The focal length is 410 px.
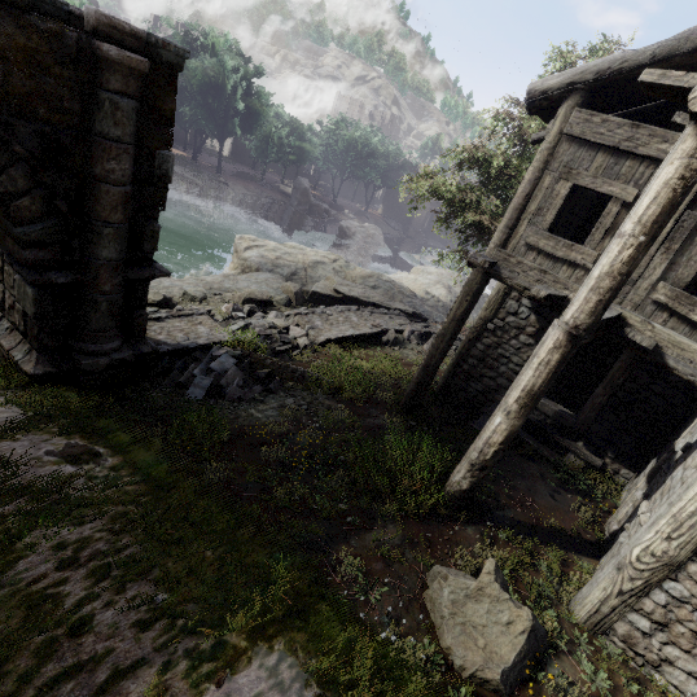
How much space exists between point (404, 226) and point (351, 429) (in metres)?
68.2

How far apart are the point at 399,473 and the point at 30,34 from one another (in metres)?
7.65

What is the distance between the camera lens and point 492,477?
27.1ft

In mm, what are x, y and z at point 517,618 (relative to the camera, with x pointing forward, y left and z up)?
(4761, -1971, -3130)

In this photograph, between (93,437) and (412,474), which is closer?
(93,437)

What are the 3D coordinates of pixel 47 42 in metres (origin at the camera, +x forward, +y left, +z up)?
(5.45, 3.85, 3.93)

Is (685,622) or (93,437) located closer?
(685,622)

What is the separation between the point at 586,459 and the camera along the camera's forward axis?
9279 millimetres

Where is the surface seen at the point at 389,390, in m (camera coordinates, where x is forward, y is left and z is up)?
(11.39, -1.15, -1.15)

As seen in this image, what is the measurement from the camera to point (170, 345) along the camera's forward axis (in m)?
10.0

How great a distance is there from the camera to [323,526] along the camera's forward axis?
592cm

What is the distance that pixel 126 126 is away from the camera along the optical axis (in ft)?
20.8

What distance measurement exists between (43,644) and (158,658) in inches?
37.6

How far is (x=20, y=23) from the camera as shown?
204 inches

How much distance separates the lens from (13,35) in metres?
5.20

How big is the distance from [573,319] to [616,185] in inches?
129

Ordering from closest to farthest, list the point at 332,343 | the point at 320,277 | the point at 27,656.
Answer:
the point at 27,656 → the point at 332,343 → the point at 320,277

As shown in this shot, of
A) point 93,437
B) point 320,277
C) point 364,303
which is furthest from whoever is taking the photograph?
point 320,277

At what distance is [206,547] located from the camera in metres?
4.86

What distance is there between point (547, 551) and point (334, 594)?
373cm

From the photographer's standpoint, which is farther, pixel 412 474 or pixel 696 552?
pixel 412 474

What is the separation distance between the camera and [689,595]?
4.57m

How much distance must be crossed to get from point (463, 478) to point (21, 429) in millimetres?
6454
